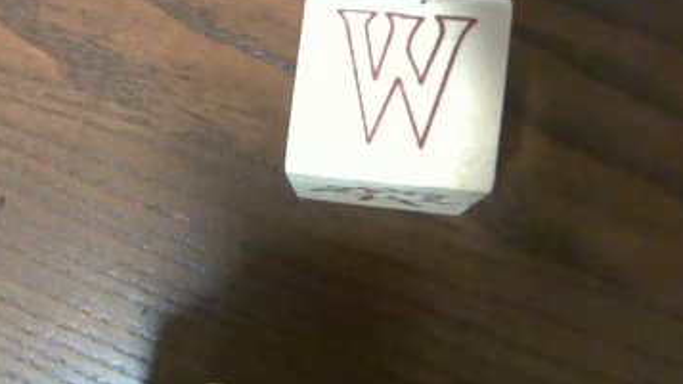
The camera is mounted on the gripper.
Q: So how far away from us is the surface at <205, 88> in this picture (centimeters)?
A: 12.7
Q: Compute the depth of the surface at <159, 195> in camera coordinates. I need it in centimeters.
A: 12.3
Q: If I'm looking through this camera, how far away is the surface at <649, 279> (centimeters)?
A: 12.1
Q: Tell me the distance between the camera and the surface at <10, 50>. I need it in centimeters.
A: 12.8
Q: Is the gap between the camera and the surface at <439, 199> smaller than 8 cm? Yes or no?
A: No.
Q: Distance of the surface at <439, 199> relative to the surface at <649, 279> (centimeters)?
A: 4.7
